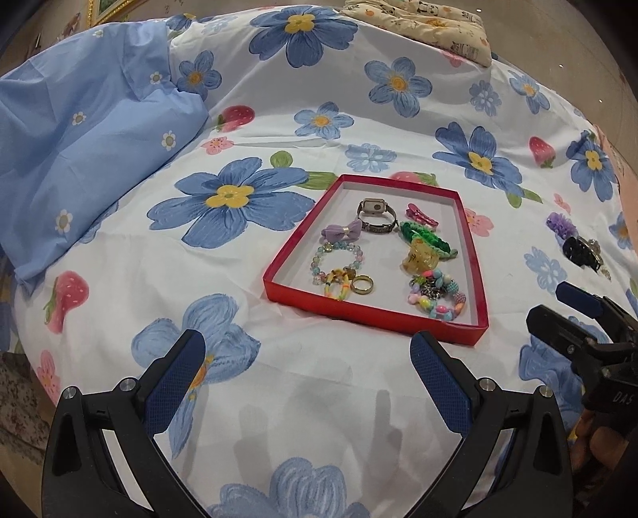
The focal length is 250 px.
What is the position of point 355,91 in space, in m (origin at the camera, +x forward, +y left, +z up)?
(0.497, -0.118, 0.426)

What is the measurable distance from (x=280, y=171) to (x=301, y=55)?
0.344m

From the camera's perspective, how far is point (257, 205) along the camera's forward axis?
37.1cm

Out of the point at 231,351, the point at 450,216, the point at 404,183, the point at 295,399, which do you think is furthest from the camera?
the point at 404,183

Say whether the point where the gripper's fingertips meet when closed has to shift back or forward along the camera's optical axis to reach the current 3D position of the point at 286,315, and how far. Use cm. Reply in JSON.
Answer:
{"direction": "forward", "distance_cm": 8.6}

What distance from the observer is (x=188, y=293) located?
20.9 cm

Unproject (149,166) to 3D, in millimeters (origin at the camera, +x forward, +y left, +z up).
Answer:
(442, 357, 217)

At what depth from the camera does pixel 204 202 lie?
0.377 metres

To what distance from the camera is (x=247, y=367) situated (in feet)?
0.461

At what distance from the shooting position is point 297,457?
0.101 meters

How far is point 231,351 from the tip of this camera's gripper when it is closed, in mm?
58

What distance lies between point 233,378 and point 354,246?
0.699 feet

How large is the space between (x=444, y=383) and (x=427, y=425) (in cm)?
7.0

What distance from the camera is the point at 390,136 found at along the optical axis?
52.3 cm

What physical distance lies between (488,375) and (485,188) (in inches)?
16.57

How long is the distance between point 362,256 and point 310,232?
0.075 m

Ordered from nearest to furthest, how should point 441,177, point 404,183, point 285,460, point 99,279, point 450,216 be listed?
1. point 285,460
2. point 99,279
3. point 450,216
4. point 404,183
5. point 441,177

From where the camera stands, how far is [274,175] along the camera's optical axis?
1.428 feet

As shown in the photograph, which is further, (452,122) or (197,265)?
(452,122)

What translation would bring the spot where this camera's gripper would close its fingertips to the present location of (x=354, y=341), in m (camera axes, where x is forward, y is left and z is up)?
(0.034, -0.033, -0.021)

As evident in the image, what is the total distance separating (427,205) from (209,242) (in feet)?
1.123

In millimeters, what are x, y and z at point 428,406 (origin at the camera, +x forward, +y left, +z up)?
(120, -74, -89)

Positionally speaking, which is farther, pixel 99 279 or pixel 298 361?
pixel 99 279

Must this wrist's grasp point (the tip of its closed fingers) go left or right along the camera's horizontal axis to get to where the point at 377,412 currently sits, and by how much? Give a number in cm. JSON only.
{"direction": "right", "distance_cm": 4.1}

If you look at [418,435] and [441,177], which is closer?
[418,435]

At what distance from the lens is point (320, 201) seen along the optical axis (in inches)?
13.61

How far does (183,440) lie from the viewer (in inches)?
4.15
